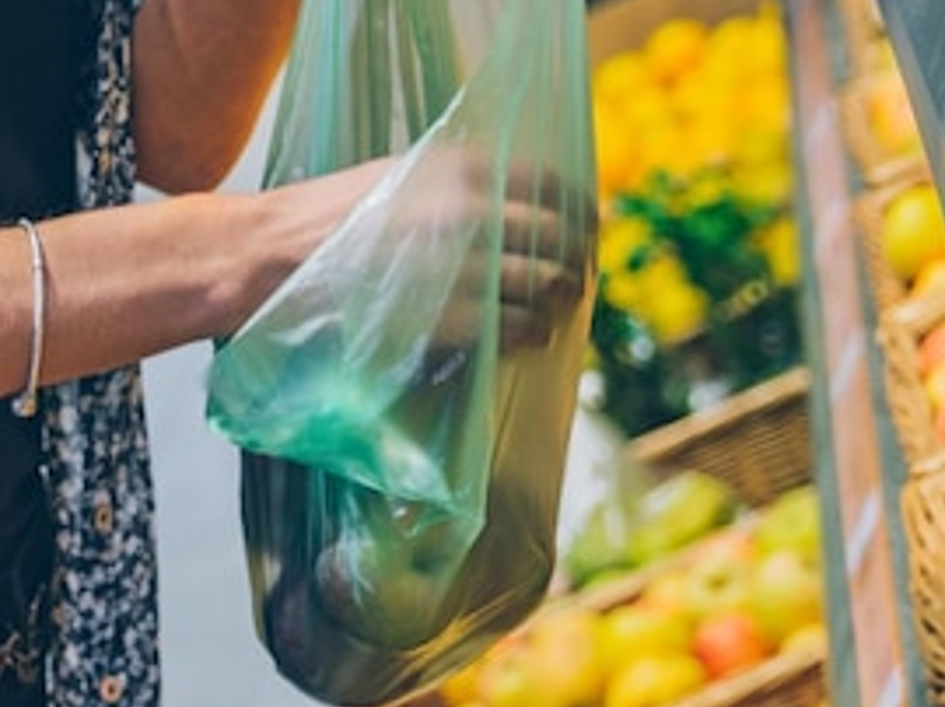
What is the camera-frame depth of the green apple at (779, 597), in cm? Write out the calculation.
Edge pixels: (778, 549), (778, 645)
Physical size across the view ~ 9.8 cm
Size in the image = 645 - 549 = 96 px
Focal length ~ 2180 px
Depth = focal length * physical size / size in the image = 2180 * 9.8 / 96 = 222.5 cm
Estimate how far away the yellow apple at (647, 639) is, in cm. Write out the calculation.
Edge pixels: (601, 633), (692, 633)
Physical size across the view ~ 9.5 cm
Size in the image = 692 - 601 = 91 px
Depth = focal length * physical size / size in the image = 2180 * 9.5 / 91 = 227.6 cm
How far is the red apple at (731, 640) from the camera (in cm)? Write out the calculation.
Edge pixels: (698, 659), (760, 626)
Physical size across the view ~ 7.3 cm
Size in the image = sqrt((760 - 698)**2 + (659 - 626)**2) = 70 px
Depth = focal length * physical size / size in the image = 2180 * 7.3 / 70 = 227.3 cm
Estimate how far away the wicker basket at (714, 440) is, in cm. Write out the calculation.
Edge pixels: (633, 458), (809, 380)
Physical size across the view ~ 24.1 cm
Size in the image = sqrt((809 - 633)**2 + (458 - 380)**2) = 193 px
Depth = focal length * physical size / size in the image = 2180 * 24.1 / 193 = 272.2 cm
